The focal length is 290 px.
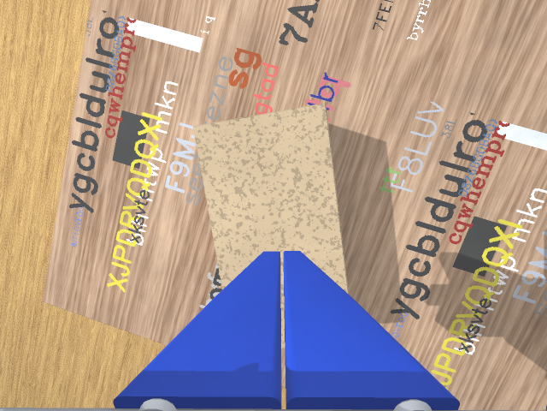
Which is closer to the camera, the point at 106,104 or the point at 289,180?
the point at 289,180

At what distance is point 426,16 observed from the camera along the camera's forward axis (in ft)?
0.813

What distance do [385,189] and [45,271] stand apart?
1589 mm

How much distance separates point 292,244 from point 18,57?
1.581 m

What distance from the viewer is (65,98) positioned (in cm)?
120.2

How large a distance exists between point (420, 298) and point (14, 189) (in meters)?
1.635

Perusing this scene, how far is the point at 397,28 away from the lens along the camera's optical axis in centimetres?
25.2

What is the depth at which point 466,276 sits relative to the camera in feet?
0.906

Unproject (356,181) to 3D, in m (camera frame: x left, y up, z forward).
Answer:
(-0.078, 0.023, 0.274)

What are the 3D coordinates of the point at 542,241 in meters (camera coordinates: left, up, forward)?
(-0.242, -0.033, 0.264)

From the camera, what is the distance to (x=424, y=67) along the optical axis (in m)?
0.254

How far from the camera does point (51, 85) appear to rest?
120.0 centimetres

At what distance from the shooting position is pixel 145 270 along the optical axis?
1.027 feet

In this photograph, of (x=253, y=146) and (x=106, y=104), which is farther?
(x=106, y=104)

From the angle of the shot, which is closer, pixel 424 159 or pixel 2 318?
pixel 424 159

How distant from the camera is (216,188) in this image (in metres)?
0.203

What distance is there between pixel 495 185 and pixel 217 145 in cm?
24.4
